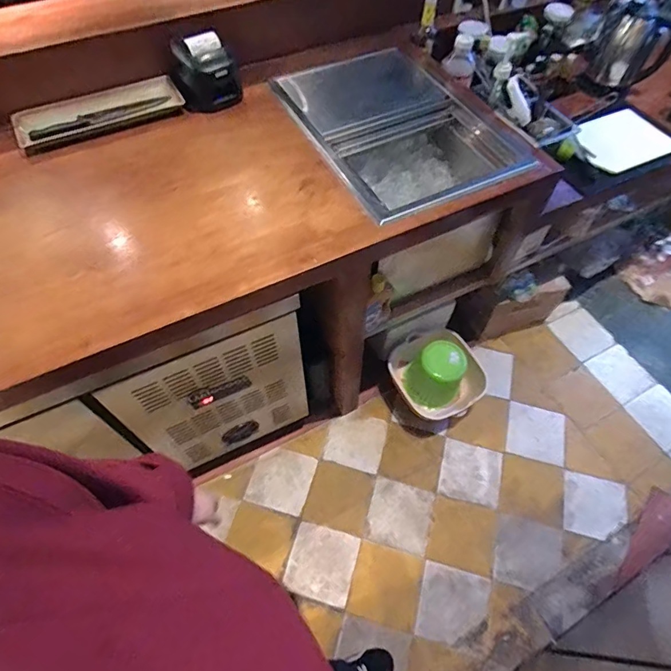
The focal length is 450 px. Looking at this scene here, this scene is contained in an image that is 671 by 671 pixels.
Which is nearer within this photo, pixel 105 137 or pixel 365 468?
pixel 105 137

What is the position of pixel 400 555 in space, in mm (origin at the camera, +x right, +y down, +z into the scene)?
(190, 643, 1320)

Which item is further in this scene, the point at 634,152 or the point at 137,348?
the point at 634,152

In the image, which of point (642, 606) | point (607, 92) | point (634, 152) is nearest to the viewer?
point (642, 606)

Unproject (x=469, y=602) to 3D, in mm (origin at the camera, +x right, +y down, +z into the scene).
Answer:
(373, 743, 1257)

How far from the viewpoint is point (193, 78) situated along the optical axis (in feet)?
3.676

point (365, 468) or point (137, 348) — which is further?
point (365, 468)

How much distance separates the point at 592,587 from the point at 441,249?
40.79 inches

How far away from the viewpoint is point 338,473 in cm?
144.7

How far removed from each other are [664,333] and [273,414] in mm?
1453

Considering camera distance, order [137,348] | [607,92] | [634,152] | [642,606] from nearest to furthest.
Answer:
[137,348]
[642,606]
[634,152]
[607,92]

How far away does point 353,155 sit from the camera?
1.147 metres

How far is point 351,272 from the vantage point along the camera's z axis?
97.6cm

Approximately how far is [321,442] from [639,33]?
1.546 metres

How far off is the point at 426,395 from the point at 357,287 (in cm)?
62.9

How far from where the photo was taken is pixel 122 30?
1130 mm

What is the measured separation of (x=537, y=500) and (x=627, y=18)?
1.438 m

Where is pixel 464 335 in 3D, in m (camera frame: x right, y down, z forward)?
(0.448, 0.001, 1.570)

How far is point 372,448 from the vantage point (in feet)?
4.881

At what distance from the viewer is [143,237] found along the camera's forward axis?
36.32 inches

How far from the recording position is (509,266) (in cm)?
134.0

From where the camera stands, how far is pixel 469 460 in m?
1.456

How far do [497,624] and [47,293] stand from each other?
1361 mm
